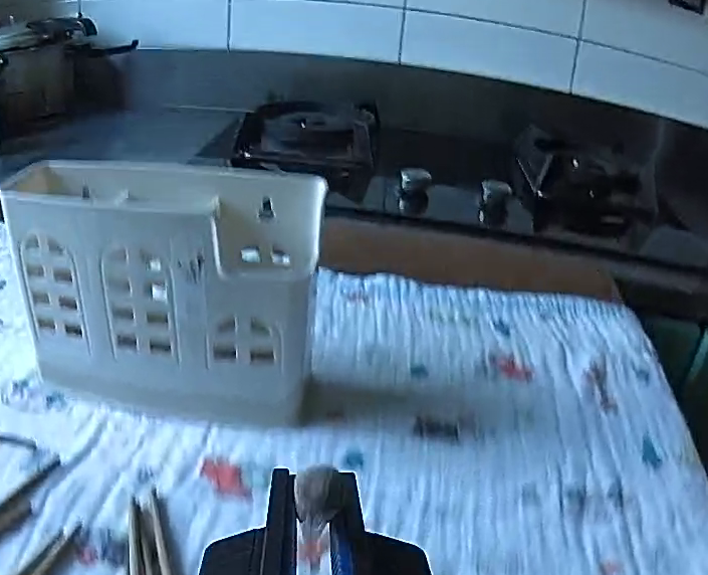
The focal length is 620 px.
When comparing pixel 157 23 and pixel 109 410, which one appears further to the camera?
pixel 157 23

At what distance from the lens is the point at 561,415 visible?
16.51 inches

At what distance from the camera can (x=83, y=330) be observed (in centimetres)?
35.7

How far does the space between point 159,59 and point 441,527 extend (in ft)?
3.536

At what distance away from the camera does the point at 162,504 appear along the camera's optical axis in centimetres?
31.0

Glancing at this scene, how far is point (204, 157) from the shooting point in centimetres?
87.7

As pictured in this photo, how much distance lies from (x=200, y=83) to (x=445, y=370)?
89.8 cm

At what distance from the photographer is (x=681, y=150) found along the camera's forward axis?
1.082m

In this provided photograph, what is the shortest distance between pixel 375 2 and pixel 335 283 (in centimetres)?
73.5

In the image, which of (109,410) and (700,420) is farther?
(700,420)

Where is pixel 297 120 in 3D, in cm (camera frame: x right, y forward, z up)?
(-8.3, 91.9, 25.6)

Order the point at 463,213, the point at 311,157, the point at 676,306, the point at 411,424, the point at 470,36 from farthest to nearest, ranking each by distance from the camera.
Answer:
the point at 470,36 > the point at 311,157 > the point at 463,213 > the point at 676,306 > the point at 411,424

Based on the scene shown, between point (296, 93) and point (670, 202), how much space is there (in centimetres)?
70.5

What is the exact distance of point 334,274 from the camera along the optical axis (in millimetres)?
570

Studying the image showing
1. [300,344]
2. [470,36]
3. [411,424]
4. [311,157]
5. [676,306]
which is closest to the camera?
[300,344]

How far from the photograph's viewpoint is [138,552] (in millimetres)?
275

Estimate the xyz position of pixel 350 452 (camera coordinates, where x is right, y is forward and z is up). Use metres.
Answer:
(-0.001, 0.367, -0.100)

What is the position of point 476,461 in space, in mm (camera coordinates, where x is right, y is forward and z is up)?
(78, 371, -107)

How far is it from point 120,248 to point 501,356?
30.0 centimetres

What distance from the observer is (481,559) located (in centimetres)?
30.0

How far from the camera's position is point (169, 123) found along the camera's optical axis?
1.054m

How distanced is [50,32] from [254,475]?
96.9 centimetres
